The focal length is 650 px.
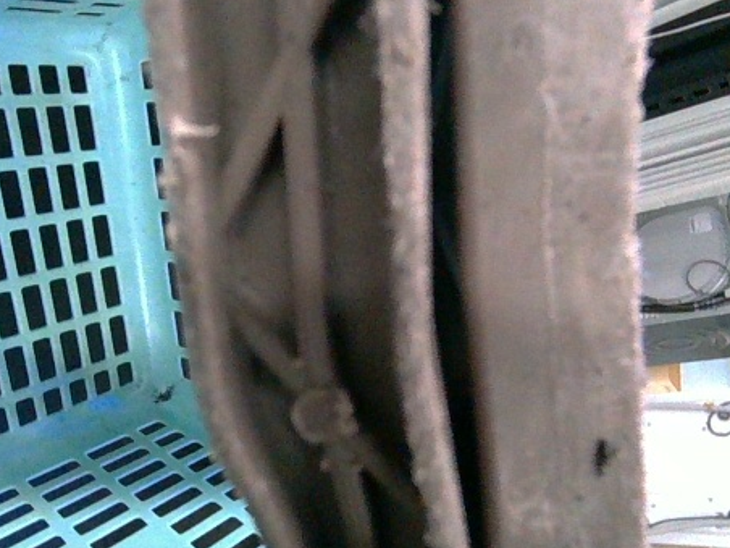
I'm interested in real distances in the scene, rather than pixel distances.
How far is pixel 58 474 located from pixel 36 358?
58mm

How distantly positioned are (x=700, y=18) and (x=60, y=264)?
0.669m

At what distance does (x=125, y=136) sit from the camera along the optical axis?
1.057ft

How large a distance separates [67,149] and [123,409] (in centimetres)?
13.8

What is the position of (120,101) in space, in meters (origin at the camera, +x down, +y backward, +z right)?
(-0.084, -0.316, -0.120)

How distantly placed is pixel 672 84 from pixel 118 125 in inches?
24.09

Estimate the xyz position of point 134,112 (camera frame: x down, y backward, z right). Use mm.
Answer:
(-79, -320, -114)

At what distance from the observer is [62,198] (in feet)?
0.991

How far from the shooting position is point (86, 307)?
32.0cm

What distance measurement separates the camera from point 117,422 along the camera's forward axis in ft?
1.112

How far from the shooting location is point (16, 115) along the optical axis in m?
0.281

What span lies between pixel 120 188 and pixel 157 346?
89 mm

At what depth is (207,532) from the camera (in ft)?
0.892

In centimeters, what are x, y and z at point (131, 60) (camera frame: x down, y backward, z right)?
(-10.0, -30.6, -11.0)

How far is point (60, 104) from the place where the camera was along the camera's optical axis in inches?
11.57

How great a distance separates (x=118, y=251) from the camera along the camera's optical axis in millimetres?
330

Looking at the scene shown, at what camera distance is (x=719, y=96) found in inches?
27.92

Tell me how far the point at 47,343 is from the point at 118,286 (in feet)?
0.147
